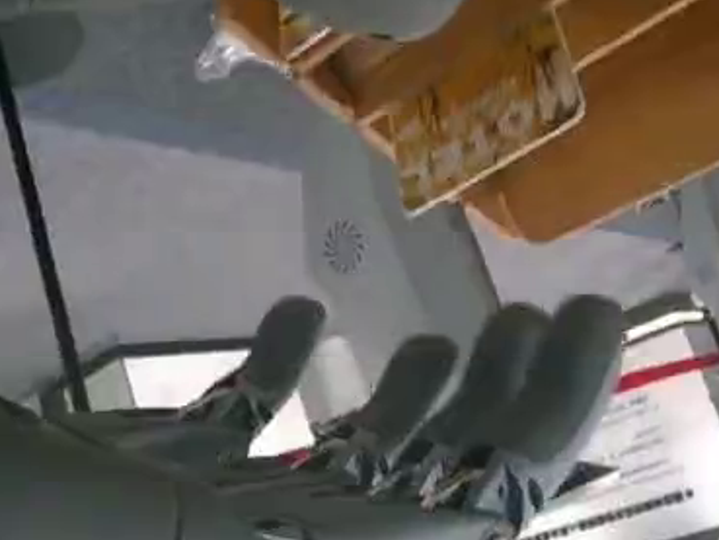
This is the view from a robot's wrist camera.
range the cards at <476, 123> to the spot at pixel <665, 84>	3.5 inches
